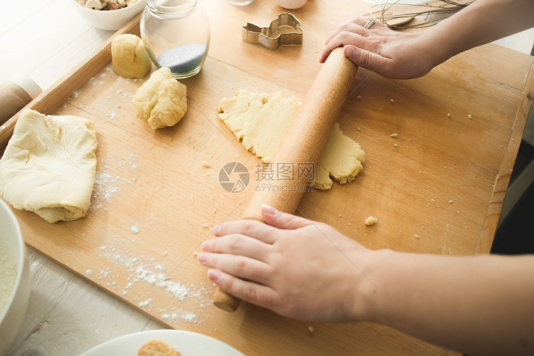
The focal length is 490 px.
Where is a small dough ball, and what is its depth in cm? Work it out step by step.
Position in the image: (161, 100)
Edge pixels: (153, 128), (170, 69)
Size in pixels = sqrt((170 - 153)^2 + (128 - 69)^2) = 61 px
Real size ≈ 7.7 cm
Distance = focal length * real size / size in pixels = 490 * 7.7 / 61 = 61.9 cm
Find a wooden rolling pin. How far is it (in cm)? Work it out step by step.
Position in the image: (302, 142)
Edge pixels: (220, 308), (345, 57)
Size in pixels = sqrt((345 - 220)^2 + (308 - 57)^2) = 280 px
Real size ≈ 33.3 cm
Distance = focal length * real size / size in pixels = 490 * 33.3 / 280 = 58.3 cm
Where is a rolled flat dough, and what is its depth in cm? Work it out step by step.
Position in the image: (274, 127)
Edge pixels: (220, 101), (361, 170)
Size in pixels = sqrt((361 - 220)^2 + (170 - 101)^2) = 157 px
Real size ≈ 19.8 cm
Distance = focal length * real size / size in pixels = 490 * 19.8 / 157 = 61.8 cm
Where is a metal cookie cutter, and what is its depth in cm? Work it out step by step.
Position in the image: (275, 32)
Edge pixels: (242, 37), (302, 29)
Size in pixels = sqrt((302 - 242)^2 + (37 - 29)^2) = 61 px
Real size ≈ 8.8 cm
Distance = focal length * real size / size in pixels = 490 * 8.8 / 61 = 70.7 cm
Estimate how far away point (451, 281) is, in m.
0.423
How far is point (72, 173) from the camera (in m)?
0.574
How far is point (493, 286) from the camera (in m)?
0.409
